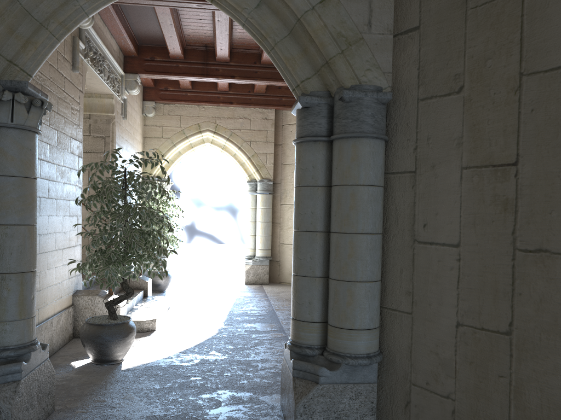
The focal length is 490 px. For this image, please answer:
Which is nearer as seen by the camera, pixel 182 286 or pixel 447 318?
pixel 447 318

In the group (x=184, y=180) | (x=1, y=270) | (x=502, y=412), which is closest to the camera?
(x=502, y=412)

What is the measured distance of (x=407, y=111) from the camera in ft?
7.72

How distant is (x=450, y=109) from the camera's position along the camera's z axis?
2.16 metres

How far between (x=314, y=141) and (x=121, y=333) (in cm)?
210

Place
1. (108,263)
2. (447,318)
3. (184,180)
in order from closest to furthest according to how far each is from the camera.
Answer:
(447,318)
(108,263)
(184,180)

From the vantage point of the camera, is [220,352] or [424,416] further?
[220,352]

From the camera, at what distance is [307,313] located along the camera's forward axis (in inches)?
97.9

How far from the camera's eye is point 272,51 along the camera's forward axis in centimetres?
248

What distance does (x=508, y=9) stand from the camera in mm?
1935

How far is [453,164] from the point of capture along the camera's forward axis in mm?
2137

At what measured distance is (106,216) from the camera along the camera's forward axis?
3.83m

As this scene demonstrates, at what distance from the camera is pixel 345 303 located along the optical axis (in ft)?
7.70

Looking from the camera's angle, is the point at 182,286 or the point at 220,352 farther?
the point at 182,286

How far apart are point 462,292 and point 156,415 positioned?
69.6 inches

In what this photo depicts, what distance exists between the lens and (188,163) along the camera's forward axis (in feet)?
32.1

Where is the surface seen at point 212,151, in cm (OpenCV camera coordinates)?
(-137, -164, 983)

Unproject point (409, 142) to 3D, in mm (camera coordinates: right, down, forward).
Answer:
(622, -435, 2341)

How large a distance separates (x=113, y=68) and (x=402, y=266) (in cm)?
458

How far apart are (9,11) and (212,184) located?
7.65 m

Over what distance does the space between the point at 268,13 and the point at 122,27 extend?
352 cm

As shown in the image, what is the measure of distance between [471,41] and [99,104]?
4796mm

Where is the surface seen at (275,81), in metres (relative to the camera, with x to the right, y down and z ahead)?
(-0.06, -2.02, 6.45)
